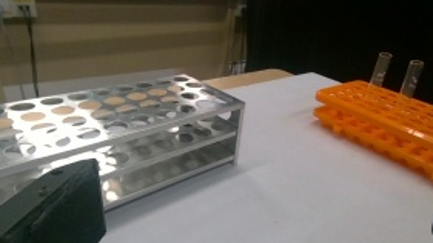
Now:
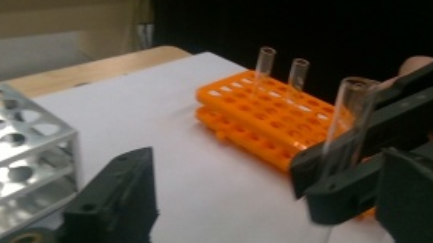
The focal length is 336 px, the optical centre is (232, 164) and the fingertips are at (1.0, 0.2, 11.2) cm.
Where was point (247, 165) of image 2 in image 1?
[361, 152]
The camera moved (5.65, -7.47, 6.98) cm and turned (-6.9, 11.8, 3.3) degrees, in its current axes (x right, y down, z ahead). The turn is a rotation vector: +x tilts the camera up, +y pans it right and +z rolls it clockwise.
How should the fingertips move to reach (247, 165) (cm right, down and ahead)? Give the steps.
Same point in image 1: (361, 152)
Lens distortion: small
Without the rotation = (361, 152) rotated by (6.9, -11.8, -3.3) degrees = (286, 108)
Parallax in y = 108 − 165 = -57 px
Pixels from centre = 108 − 164 = -56 px
Depth = (focal length × move down − pixels from centre × move ahead) / parallax = (336 × (-7.47) − (-56) × 6.98) / (-57) = (-2509.92 − (-390.88)) / (-57) = -2119.04 / (-57) = 37.2 cm
Right of the camera = (x − centre x) × depth / focal length = (247 − 232) × 37.2 / 336 = 1.7 cm
Down from the camera = (y − centre y) × depth / focal length = (165 − 164) × 37.2 / 336 = 0.1 cm
Offset = (right, down, depth) − fingertips = (1.7, 0.1, 37.2) − (1.0, 0.2, 11.2) = (0.7, -0.1, 26.0) cm
Between the fingers? no
